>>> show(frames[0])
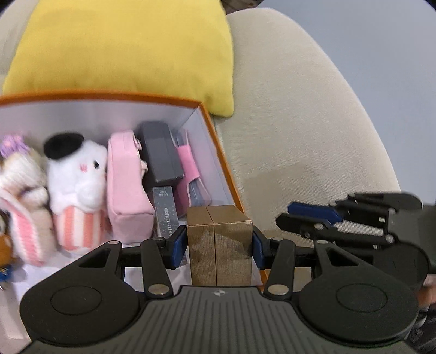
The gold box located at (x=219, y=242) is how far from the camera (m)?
0.119
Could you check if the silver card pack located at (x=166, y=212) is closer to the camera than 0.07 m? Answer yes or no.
no
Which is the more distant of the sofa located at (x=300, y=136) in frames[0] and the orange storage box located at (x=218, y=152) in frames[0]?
sofa
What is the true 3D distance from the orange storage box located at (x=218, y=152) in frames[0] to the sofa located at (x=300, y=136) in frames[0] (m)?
0.192
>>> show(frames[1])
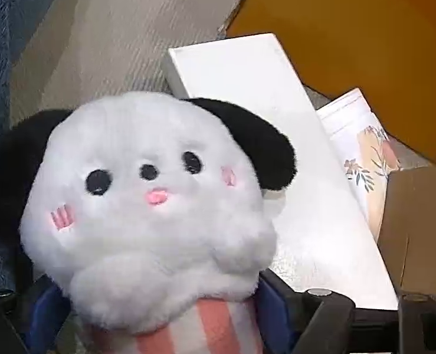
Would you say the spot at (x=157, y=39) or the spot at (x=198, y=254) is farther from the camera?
spot at (x=157, y=39)
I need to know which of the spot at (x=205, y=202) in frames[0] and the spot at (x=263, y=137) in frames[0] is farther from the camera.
spot at (x=263, y=137) in frames[0]
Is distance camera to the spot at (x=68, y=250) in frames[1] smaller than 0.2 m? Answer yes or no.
yes
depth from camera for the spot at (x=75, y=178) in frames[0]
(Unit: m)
0.135
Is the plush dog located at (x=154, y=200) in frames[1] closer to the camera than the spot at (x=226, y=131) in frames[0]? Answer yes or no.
yes
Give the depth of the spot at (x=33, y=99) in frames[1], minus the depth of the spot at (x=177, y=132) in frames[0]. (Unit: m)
-0.077
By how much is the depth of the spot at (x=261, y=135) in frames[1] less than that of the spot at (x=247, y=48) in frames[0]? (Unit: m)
0.251
